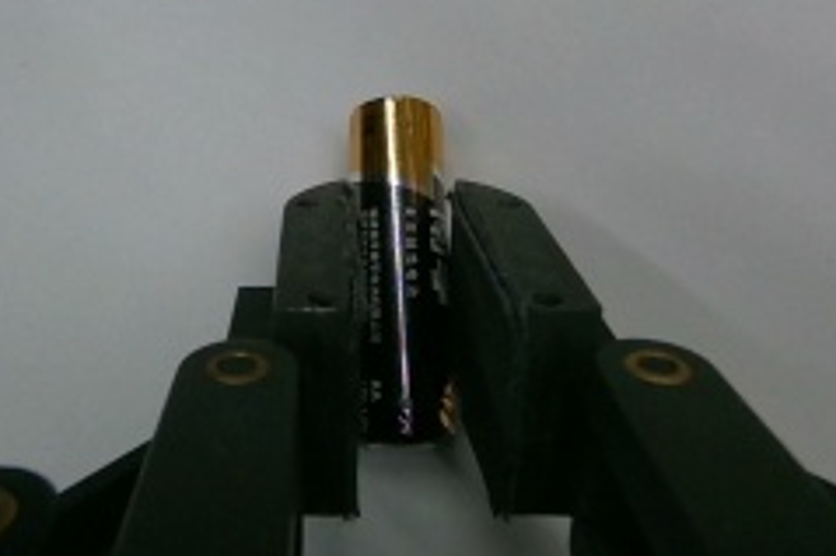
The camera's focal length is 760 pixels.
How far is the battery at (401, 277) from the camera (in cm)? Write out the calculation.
True span ≈ 4.2 cm
Opposite edges: (394, 99), (409, 442)
Span in the image = √((409 - 394)² + (442 - 99)²) = 343 px
Depth = focal length · true span / span in the image = 760 · 4.2 / 343 = 9.3 cm
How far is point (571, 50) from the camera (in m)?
0.129
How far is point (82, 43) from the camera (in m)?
0.137
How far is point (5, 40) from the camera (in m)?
0.139
